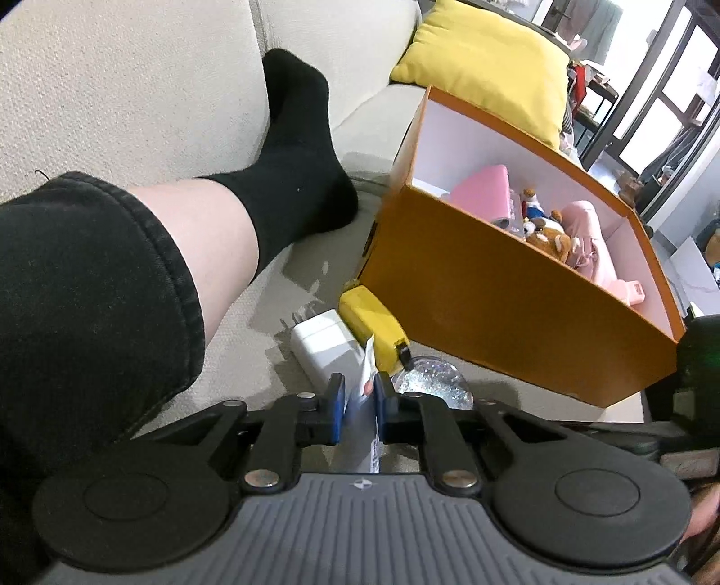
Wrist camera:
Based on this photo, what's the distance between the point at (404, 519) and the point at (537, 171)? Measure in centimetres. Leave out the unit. 37.0
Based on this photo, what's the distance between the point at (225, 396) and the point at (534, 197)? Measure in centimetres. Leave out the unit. 35.9
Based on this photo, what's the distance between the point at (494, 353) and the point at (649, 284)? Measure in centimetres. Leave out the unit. 21.1
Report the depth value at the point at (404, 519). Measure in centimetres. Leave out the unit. 4.9
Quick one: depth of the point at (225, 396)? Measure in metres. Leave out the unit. 0.193
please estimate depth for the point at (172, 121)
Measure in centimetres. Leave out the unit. 18.6
